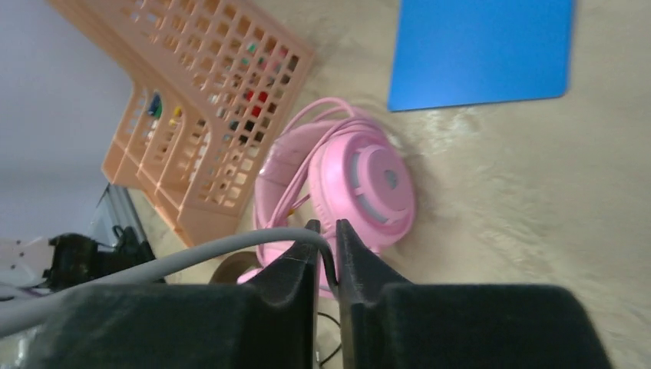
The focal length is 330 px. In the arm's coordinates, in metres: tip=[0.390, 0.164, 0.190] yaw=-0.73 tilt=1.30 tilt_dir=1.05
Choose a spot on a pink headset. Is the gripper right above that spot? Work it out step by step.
Pink headset: at (338, 153)
Going straight down, the gripper lands at: (456, 261)
Gap right in the picture ~ -0.048 m
Gap up in the picture ~ 0.076 m
Picture right, in the arm's axes = (cos(yaw), sin(yaw)) = (cos(-0.73), sin(-0.73)) = (0.745, -0.667)
Picture up, in the arm's axes = (-sin(yaw), cos(yaw)) = (0.667, 0.745)
Move = gap right * picture right + gap up * picture up = -0.048 * (0.745, -0.667) + 0.076 * (0.667, 0.745) = (0.015, 0.089) m
Target = tip + move = (0.390, 0.164) + (0.015, 0.089) = (0.405, 0.253) m
Distance to move = sqrt(0.015**2 + 0.089**2) = 0.090 m
Lined up (within 0.02 m)? 0.090 >= 0.02, so no
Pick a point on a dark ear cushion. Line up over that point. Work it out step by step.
Dark ear cushion: at (240, 261)
Going straight down, the gripper lands at: (456, 261)
Gap right in the picture ~ -0.251 m
Gap up in the picture ~ 0.017 m
Picture right, in the arm's axes = (cos(yaw), sin(yaw)) = (cos(-0.73), sin(-0.73)) = (0.745, -0.667)
Picture up, in the arm's axes = (-sin(yaw), cos(yaw)) = (0.667, 0.745)
Move = gap right * picture right + gap up * picture up = -0.251 * (0.745, -0.667) + 0.017 * (0.667, 0.745) = (-0.176, 0.180) m
Target = tip + move = (0.390, 0.164) + (-0.176, 0.180) = (0.214, 0.344) m
Distance to move = sqrt((-0.176)**2 + 0.180**2) = 0.252 m
Lined up before the move (within 0.02 m)? 0.252 >= 0.02, so no
